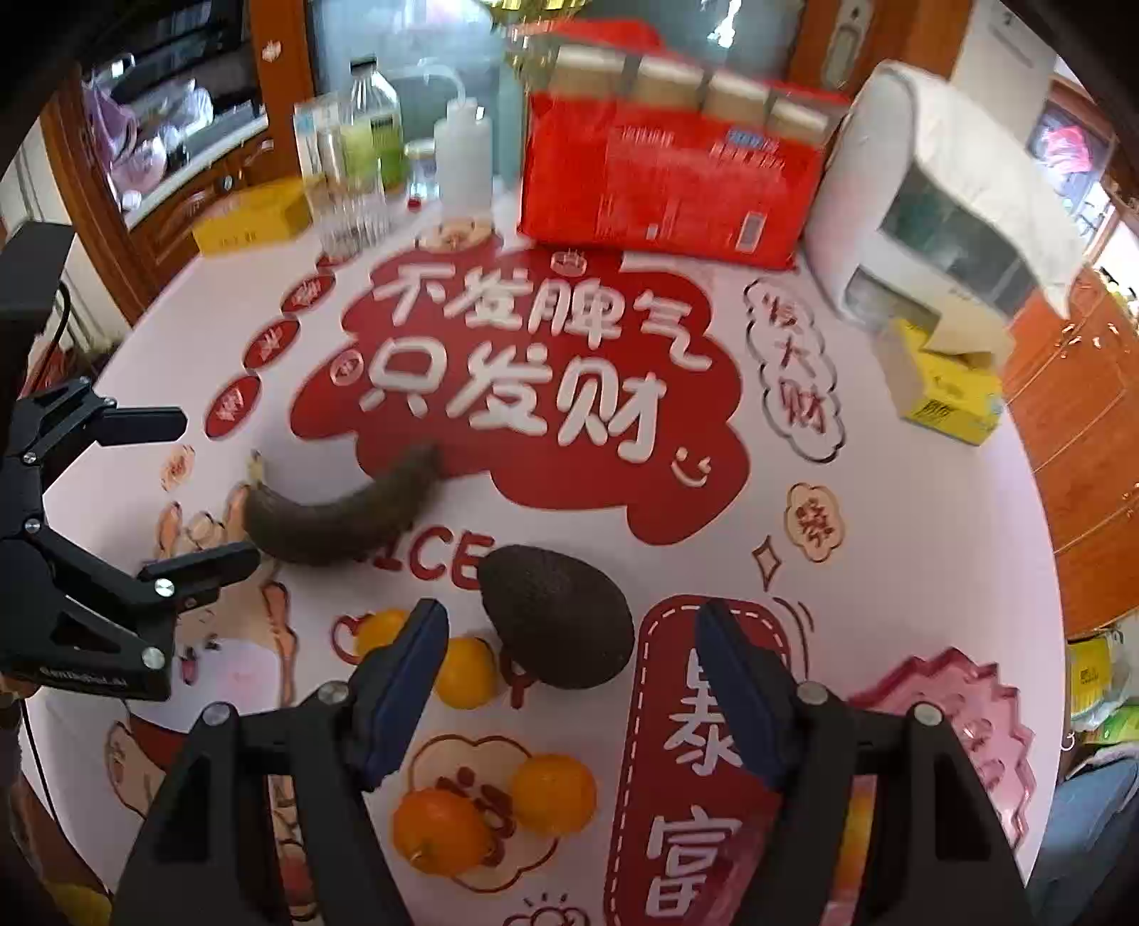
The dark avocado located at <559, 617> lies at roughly 17.5 cm from the camera.
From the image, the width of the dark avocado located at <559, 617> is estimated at 5.8 cm.
